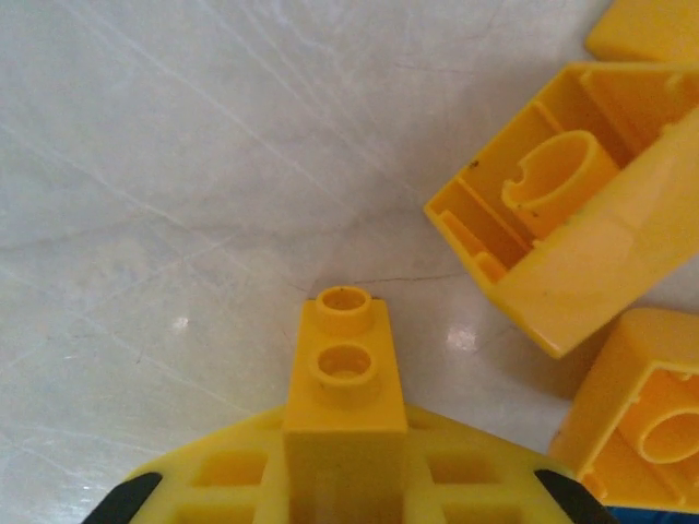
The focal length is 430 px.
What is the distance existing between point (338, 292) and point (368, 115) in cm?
3.0

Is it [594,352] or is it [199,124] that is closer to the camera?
[199,124]

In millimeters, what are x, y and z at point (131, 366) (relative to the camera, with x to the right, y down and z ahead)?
(-42, 20, 84)

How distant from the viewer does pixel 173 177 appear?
2.70 inches

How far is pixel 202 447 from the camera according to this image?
70mm

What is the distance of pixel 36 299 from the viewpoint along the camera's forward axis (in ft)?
0.251

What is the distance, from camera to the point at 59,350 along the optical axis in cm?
8.1

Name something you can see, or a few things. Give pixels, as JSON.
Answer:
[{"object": "narrow yellow two-stud brick", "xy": [346, 372]}]

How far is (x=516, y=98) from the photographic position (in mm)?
67

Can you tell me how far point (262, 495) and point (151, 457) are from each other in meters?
0.051

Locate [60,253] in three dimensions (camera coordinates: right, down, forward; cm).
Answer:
(-4.9, -0.2, 7.3)

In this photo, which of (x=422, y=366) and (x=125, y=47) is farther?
(x=422, y=366)

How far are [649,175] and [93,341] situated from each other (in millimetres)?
90

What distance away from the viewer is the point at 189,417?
9.0cm

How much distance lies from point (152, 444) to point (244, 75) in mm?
79

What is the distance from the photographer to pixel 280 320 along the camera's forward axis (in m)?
0.081

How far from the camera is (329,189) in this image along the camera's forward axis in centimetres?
7.1

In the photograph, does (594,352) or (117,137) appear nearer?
(117,137)
